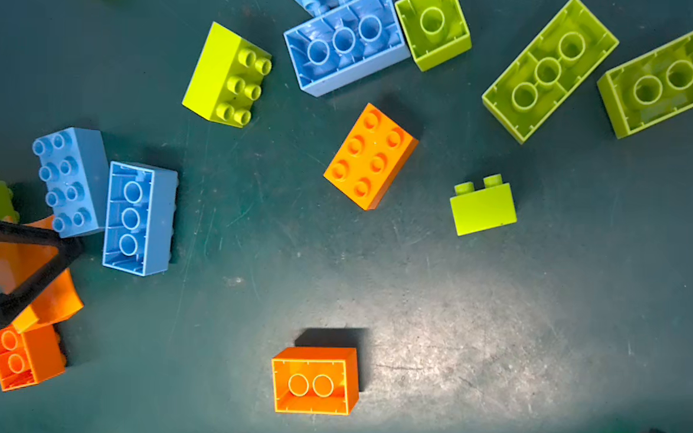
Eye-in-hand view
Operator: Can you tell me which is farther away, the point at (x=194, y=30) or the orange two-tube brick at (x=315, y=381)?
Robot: The point at (x=194, y=30).
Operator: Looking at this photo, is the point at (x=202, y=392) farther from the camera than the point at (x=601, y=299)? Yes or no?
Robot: Yes.
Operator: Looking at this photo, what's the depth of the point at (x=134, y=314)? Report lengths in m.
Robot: Around 0.318 meters.
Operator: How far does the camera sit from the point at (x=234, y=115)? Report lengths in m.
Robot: Around 0.264 meters.
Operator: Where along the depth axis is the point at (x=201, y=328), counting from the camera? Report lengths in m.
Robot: Around 0.299 meters.
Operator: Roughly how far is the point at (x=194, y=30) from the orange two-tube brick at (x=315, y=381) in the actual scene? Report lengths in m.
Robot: Around 0.222 meters.
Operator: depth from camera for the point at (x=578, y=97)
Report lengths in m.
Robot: Around 0.203 meters.
